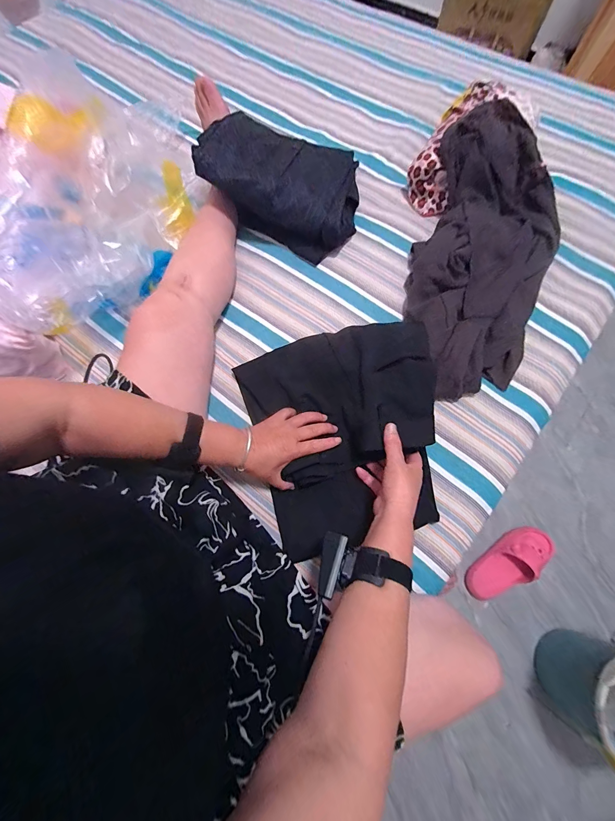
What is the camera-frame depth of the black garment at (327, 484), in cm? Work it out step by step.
Edges: (299, 339), (358, 545)
True span across the view ≈ 32.4 cm
Apparent span = √((358 - 299)² + (545 - 339)²) = 214 px
Focal length ≈ 310 px
Depth = focal length × true span / apparent span = 310 × 32.4 / 214 = 46.9 cm
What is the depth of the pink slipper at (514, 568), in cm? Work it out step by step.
Edges: (475, 599), (545, 533)
True span across the view ≈ 27.6 cm
Apparent span = √((545 - 475)² + (599 - 533)²) = 96 px
Depth = focal length × true span / apparent span = 310 × 27.6 / 96 = 89.1 cm
